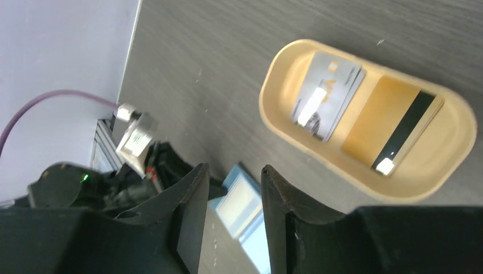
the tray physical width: 11 cm.
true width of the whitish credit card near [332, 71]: 5 cm.
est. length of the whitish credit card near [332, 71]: 9 cm.
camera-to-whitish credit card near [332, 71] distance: 26 cm.
